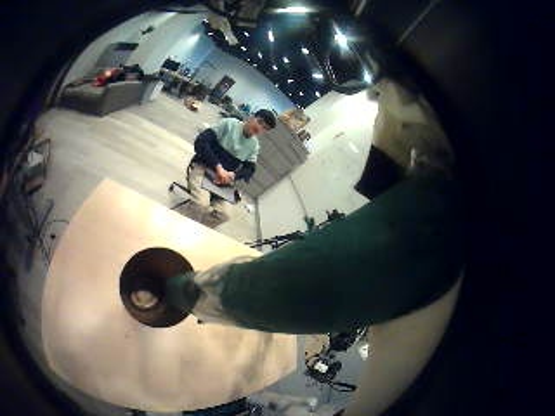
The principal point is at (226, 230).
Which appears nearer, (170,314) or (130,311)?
(130,311)

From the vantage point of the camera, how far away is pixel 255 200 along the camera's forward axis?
8.204 feet

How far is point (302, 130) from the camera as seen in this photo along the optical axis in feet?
4.816

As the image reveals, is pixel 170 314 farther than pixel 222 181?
No

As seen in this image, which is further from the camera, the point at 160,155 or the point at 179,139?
the point at 179,139

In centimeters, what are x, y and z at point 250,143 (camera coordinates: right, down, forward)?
(19.0, -77.9, 100.4)

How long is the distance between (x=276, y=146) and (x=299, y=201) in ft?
2.984

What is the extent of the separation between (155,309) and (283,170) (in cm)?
237.8

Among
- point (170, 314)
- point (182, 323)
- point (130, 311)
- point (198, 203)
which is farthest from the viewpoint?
point (198, 203)

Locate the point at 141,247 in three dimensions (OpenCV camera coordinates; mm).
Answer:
(-285, 53, 371)

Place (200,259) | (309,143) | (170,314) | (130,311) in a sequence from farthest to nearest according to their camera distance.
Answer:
(309,143)
(200,259)
(170,314)
(130,311)

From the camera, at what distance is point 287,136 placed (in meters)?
1.510

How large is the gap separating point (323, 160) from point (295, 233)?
1426 millimetres

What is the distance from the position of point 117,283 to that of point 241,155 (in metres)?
1.230

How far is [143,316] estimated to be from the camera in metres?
0.139

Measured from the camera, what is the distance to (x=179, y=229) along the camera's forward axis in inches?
19.47

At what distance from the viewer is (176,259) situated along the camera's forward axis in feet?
0.607

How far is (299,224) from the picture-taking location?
1.505m

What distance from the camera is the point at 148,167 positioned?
1.284m

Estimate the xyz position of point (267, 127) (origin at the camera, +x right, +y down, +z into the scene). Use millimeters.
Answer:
(295, -789, 797)

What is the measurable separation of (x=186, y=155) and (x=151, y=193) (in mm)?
1049

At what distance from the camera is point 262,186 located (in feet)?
7.489

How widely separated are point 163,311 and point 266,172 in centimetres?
230.2
